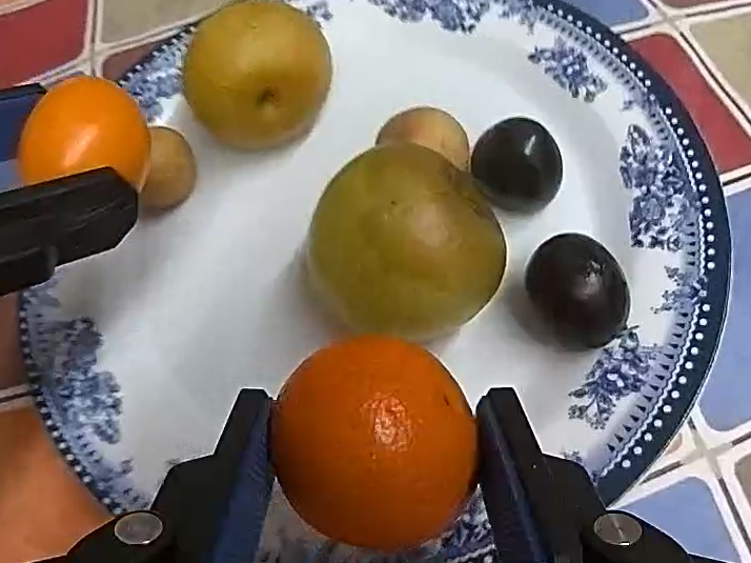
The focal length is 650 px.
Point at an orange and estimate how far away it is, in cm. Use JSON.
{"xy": [374, 430], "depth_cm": 10.1}
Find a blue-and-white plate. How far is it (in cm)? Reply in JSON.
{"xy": [141, 341], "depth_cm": 18.0}
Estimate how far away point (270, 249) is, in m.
0.193
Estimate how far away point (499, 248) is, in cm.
15.0
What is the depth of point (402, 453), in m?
0.100
